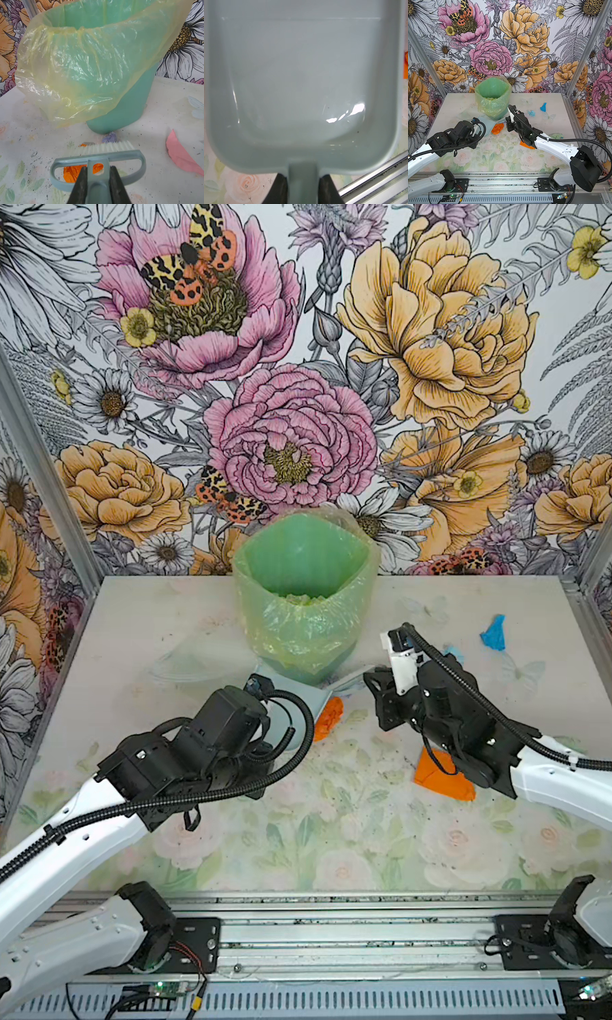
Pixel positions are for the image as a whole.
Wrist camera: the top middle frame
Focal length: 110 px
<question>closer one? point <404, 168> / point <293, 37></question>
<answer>Point <293, 37></answer>
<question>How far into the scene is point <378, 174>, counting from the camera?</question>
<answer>0.288 m</answer>
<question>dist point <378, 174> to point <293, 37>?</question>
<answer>0.348 m</answer>
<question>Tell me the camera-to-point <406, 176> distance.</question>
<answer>0.287 m</answer>
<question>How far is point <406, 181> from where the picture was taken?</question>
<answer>0.285 m</answer>
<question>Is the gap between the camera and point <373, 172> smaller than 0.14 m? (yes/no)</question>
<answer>No</answer>
